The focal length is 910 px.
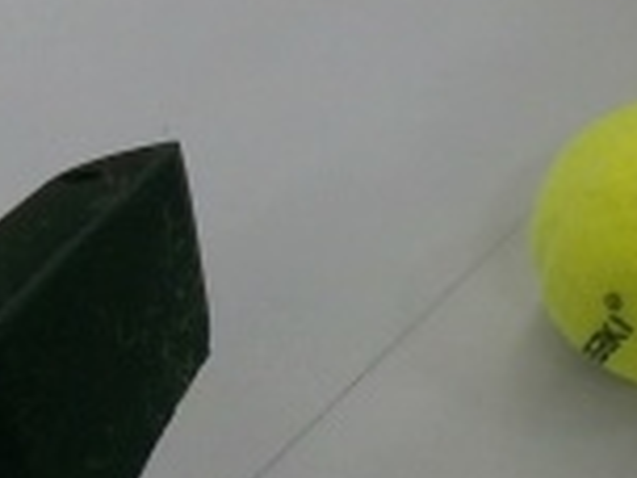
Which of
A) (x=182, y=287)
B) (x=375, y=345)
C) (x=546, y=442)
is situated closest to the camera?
(x=182, y=287)

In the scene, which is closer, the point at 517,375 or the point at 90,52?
the point at 517,375

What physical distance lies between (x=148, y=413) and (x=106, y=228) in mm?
19

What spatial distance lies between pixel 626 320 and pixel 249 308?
10.0 cm

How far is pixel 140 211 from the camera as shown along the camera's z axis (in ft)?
0.30

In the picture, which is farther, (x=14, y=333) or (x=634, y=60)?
(x=634, y=60)

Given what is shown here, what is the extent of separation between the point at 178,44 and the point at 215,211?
7.2 centimetres

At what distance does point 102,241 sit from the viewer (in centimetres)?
8.6

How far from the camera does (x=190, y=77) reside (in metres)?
0.30

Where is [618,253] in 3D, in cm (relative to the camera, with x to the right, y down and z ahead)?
(5.9, 0.3, 17.4)

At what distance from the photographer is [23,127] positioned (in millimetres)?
288

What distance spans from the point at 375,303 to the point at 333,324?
1.2 centimetres

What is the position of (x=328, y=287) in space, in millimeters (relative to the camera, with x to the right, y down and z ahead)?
(4, 13, 241)

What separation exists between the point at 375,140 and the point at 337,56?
3.9cm

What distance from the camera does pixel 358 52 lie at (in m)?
0.30

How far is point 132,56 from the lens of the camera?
304mm

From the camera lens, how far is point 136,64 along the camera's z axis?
11.88 inches

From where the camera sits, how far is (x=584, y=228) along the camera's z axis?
0.18 metres

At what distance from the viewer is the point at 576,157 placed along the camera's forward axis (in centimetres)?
19.1

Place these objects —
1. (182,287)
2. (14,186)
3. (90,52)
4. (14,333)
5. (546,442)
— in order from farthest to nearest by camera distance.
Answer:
(90,52)
(14,186)
(546,442)
(182,287)
(14,333)

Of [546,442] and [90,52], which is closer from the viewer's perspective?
[546,442]

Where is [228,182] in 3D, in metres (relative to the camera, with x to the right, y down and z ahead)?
(-0.024, -0.016, 0.268)

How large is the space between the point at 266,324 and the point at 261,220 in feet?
0.11
